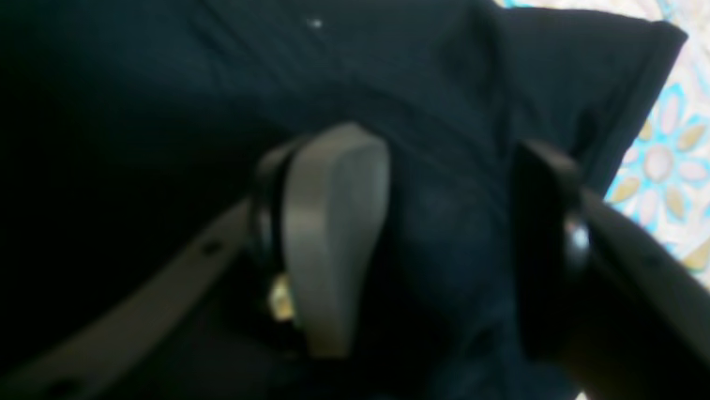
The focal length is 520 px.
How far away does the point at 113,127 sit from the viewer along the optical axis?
0.580 feet

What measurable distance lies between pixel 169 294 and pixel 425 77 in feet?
0.43

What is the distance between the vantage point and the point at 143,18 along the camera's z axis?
17.6 centimetres

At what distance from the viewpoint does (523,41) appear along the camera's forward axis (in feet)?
0.62

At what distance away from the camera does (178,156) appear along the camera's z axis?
0.18 meters

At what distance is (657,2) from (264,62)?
185 millimetres

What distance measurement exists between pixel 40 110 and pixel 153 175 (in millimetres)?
37

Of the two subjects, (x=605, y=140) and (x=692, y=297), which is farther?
(x=605, y=140)

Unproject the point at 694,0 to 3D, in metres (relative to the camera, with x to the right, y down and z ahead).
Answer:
(0.164, -0.097, 0.229)

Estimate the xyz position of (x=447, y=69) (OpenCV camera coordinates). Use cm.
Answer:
(3.5, -4.8, 18.7)

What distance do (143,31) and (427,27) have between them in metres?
0.09

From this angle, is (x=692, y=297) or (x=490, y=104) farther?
(x=490, y=104)

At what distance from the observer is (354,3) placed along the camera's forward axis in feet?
0.60

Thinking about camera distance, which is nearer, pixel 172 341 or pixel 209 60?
pixel 172 341

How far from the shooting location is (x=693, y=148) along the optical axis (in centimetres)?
23.7

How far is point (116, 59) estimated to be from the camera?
0.574 ft

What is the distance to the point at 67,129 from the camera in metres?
0.18

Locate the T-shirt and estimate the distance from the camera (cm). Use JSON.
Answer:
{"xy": [61, 102], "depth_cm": 17.5}
